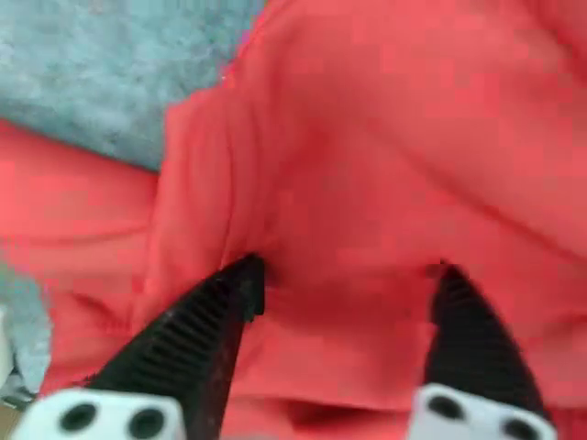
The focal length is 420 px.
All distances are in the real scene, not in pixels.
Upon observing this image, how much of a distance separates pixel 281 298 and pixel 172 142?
62 millimetres

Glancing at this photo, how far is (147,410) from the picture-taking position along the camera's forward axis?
74 millimetres

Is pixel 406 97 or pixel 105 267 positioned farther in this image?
pixel 105 267

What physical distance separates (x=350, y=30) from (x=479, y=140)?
4.3 centimetres

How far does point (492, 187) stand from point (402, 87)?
0.037 meters

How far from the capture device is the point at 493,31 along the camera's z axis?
10.1 centimetres

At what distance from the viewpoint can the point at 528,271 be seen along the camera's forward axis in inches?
5.03

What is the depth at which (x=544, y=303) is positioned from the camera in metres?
0.133

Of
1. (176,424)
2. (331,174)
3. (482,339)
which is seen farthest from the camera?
(331,174)

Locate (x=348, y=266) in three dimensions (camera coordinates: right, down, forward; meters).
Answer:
(0.020, 0.017, 0.134)

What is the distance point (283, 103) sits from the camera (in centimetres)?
11.5

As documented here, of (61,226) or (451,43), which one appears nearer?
(451,43)

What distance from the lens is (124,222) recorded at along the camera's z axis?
0.131 metres

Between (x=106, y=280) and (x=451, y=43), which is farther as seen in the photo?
(x=106, y=280)

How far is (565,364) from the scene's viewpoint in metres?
0.140

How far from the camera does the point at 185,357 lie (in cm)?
9.0

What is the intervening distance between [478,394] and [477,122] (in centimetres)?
6.6

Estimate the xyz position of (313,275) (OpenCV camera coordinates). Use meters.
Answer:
(0.008, 0.020, 0.137)

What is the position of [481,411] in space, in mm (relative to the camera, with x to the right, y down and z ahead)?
(34, 35, 74)

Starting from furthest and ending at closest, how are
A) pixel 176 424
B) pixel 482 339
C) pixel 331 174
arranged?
pixel 331 174, pixel 482 339, pixel 176 424

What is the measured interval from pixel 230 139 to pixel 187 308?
48mm

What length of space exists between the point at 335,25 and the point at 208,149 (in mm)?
48

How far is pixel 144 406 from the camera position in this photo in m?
0.074
